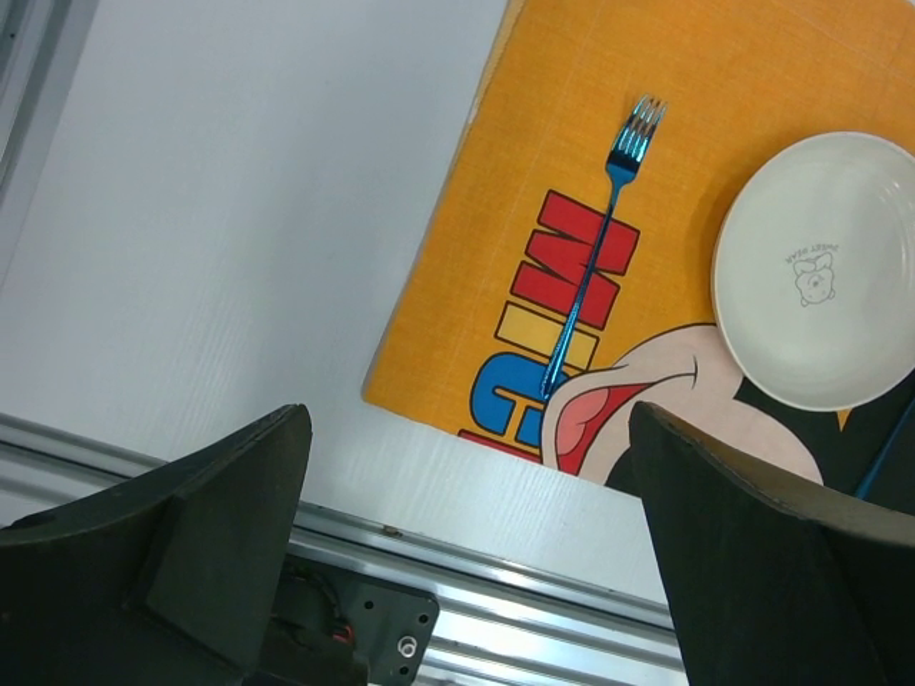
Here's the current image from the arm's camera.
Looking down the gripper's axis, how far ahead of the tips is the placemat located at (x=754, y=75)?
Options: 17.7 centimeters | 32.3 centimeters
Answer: 32.3 centimeters
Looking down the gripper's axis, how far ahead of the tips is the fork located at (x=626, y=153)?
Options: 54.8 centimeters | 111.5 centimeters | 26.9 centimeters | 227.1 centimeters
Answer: 26.9 centimeters
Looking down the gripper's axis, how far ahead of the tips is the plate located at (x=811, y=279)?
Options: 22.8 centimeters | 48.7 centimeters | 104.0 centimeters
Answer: 22.8 centimeters
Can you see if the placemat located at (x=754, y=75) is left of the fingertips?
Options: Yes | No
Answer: No
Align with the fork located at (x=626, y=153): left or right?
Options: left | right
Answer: right
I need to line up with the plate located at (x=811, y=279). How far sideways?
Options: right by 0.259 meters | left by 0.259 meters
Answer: right by 0.259 meters
